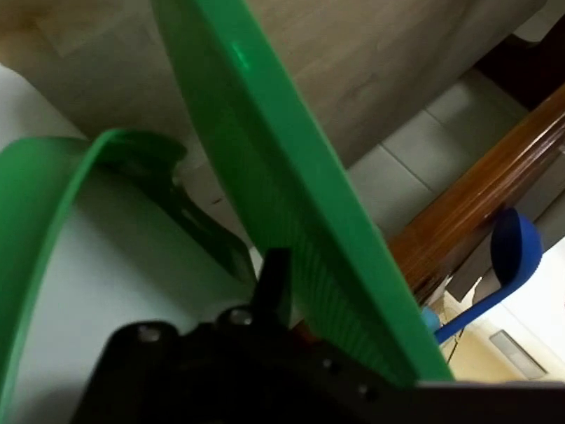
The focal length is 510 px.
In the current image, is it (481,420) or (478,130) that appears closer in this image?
(481,420)

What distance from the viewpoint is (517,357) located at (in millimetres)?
3983

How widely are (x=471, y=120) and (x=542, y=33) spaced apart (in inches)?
5.46

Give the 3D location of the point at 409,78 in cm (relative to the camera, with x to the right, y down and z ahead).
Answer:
(12.8, -13.4, 50.5)

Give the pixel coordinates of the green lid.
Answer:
(307,207)

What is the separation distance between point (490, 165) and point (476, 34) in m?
0.207

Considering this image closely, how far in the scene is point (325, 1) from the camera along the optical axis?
327mm

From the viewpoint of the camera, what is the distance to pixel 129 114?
0.937 ft

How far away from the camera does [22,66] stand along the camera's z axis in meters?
0.224

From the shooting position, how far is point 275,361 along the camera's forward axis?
3.73 inches

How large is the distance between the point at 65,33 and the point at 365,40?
0.776 ft

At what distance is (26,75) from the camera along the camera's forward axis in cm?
22.8

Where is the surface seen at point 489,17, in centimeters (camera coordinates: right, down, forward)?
(22.4, -21.1, 53.8)

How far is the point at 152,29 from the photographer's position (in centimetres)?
25.4

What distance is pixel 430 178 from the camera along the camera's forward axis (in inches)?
24.29

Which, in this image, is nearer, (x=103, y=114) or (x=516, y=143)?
(x=103, y=114)

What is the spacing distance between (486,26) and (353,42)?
24.9 centimetres

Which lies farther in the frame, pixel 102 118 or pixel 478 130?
pixel 478 130
